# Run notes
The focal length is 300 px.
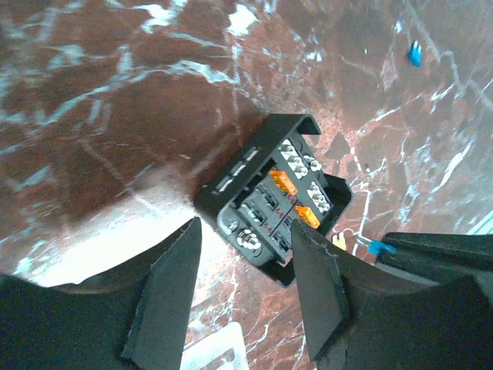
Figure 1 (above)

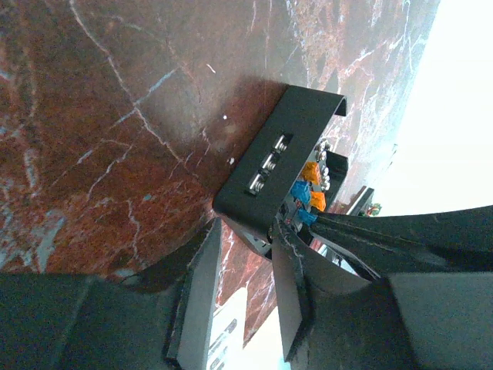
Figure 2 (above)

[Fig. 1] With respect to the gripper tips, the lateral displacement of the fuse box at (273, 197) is 2.3 centimetres right.
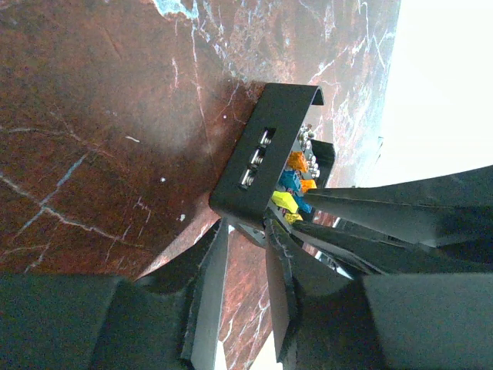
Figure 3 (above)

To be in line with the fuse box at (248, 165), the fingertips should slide 0.7 centimetres right.
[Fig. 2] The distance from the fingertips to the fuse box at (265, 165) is 3.2 centimetres.
